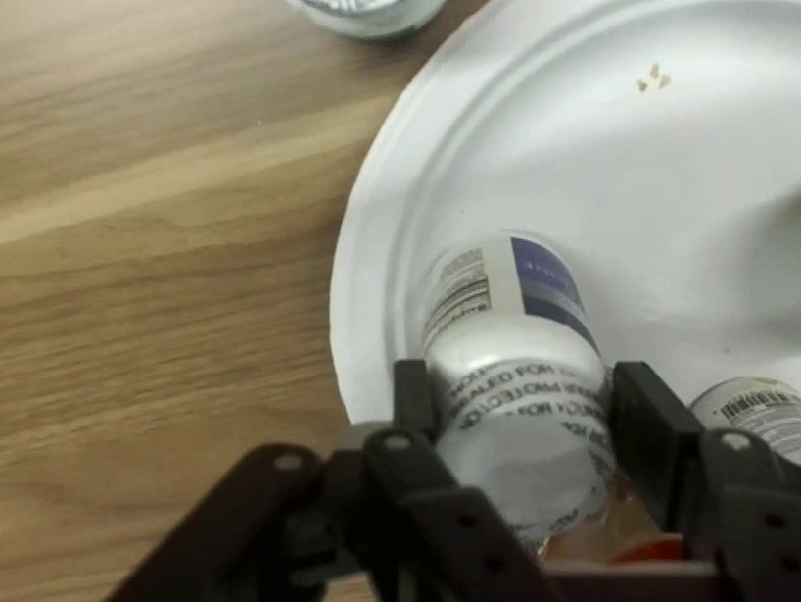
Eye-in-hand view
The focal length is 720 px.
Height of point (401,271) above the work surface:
20 millimeters
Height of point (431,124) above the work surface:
21 millimeters
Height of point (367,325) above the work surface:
22 millimeters
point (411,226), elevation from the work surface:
21 millimeters
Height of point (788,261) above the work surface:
0 millimeters
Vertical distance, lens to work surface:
217 millimeters
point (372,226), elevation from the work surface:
22 millimeters
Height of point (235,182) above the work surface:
0 millimeters
